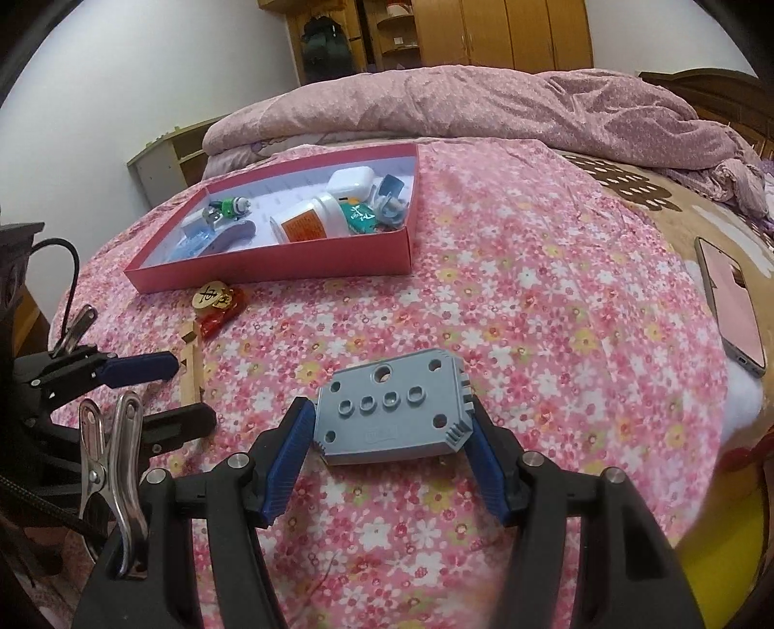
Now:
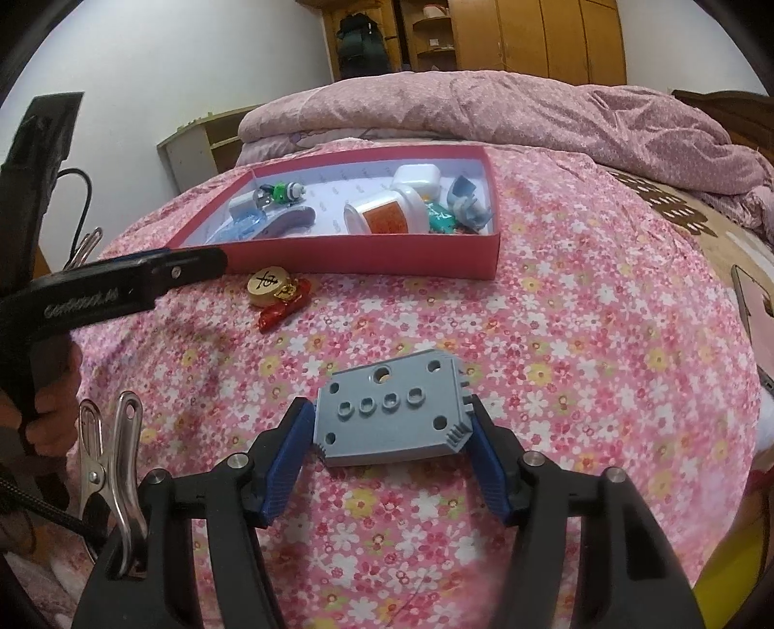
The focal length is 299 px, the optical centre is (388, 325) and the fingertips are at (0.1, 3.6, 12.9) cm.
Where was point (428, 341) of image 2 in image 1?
[341, 339]
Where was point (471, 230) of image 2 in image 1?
[391, 228]
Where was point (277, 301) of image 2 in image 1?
[215, 311]
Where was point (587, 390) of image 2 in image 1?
[499, 378]
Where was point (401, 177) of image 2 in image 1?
[333, 183]
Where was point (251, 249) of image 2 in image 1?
[195, 266]
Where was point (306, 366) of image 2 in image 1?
[238, 368]
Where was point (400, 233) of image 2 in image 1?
[317, 239]
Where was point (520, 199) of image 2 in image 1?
[451, 190]
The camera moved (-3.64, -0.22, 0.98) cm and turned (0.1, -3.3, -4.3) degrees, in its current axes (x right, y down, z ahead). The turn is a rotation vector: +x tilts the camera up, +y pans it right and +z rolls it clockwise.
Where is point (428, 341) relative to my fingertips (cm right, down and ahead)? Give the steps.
Same point in image 1: (341, 339)
Lens distortion: small
Corrected for the turn = (341, 339) rotated by (-0.1, 3.3, 4.3) degrees = (358, 337)
Parallax in x = 358 - 428 = -70 px
Pixels from centre = 358 - 388 = -30 px
Depth = (focal length * move right - pixels from centre * move ahead) / parallax = (299 * (-3.64) - (-30) * 0.98) / (-70) = (-1088.36 - (-29.4)) / (-70) = -1058.96 / (-70) = 15.1 cm
Right of the camera = (x - centre x) * depth / focal length = (428 - 388) * 15.1 / 299 = 2.0 cm
Down from the camera = (y - centre y) * depth / focal length = (341 - 325) * 15.1 / 299 = 0.8 cm
From the fingertips = (right, down, depth) - fingertips = (2.0, 0.8, 15.1) - (0.1, 3.6, 12.9) = (1.9, -2.8, 2.2) cm
Would closing now pinch that exact spot? no
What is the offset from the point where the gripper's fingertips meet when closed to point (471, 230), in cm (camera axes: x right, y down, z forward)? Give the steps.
Same point in image 1: (391, 228)
Lens distortion: too large to triangulate
Depth ≈ 18.5 cm
Right of the camera ≈ 5.5 cm
Down from the camera ≈ -6.3 cm
From the fingertips = (right, down, depth) - fingertips = (5.5, -6.3, 18.5) - (0.1, 3.6, 12.9) = (5.4, -9.9, 5.6) cm
Would closing now pinch that exact spot? no
